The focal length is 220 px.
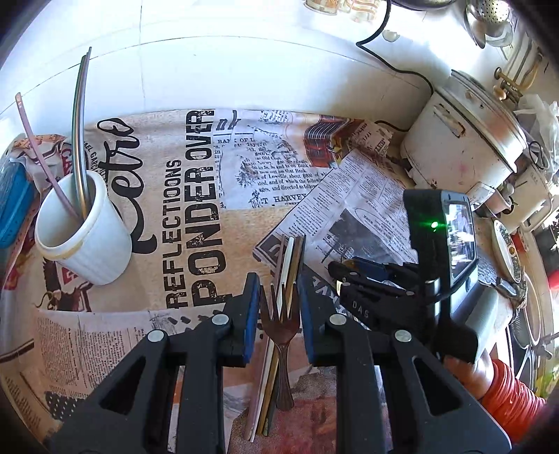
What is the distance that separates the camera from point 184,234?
0.23m

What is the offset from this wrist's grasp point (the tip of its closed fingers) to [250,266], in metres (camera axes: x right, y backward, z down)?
(-0.032, -0.100, 0.010)

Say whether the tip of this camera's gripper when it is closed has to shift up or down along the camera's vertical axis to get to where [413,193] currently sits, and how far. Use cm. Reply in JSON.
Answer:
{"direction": "up", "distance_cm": 5.6}

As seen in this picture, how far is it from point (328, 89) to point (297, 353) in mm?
400

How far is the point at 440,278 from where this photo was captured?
11.2cm

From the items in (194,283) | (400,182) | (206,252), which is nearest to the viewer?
(194,283)

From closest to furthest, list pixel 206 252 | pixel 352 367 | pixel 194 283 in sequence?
pixel 352 367 < pixel 194 283 < pixel 206 252

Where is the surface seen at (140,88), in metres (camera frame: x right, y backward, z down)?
(-0.205, -0.217, -0.201)

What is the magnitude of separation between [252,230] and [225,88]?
22.2 centimetres

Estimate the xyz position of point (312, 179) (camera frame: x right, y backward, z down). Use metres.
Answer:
(0.050, -0.327, -0.071)

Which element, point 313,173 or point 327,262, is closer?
point 327,262

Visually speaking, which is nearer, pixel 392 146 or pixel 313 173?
pixel 313 173

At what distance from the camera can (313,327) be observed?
3.08 inches

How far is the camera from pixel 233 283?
216mm

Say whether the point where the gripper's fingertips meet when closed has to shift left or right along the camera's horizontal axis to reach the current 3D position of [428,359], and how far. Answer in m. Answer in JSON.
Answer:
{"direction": "right", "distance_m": 0.051}

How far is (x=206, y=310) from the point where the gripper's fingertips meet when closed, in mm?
109

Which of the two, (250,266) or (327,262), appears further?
(327,262)

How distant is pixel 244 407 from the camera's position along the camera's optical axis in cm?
14.9

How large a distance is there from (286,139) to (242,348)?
0.36 meters

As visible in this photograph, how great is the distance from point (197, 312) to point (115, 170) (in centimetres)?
24.9

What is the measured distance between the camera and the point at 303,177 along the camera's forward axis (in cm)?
32.5

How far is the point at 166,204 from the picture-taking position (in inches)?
9.65

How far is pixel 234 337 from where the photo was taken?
73 mm

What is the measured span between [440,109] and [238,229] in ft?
1.30

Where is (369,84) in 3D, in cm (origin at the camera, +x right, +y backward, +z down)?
(17.3, -32.2, -27.0)

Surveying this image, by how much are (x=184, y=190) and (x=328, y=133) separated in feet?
0.96

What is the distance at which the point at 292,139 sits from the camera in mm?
372
